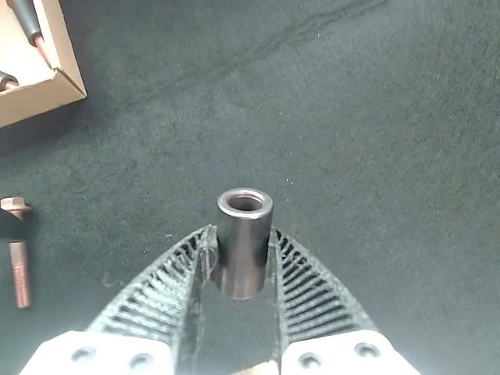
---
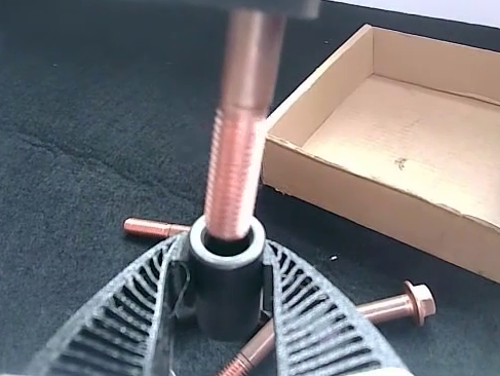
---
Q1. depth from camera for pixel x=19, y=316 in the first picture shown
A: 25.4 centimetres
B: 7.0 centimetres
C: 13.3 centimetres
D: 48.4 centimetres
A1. A: 25.4 centimetres

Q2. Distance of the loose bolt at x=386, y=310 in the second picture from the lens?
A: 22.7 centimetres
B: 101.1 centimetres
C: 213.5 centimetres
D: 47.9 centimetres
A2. A: 22.7 centimetres

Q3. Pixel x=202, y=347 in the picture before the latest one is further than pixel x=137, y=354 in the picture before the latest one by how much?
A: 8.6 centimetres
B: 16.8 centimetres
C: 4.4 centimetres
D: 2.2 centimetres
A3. B: 16.8 centimetres

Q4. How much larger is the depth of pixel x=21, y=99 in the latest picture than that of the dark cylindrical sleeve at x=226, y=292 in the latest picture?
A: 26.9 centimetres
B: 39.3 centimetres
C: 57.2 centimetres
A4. A: 26.9 centimetres

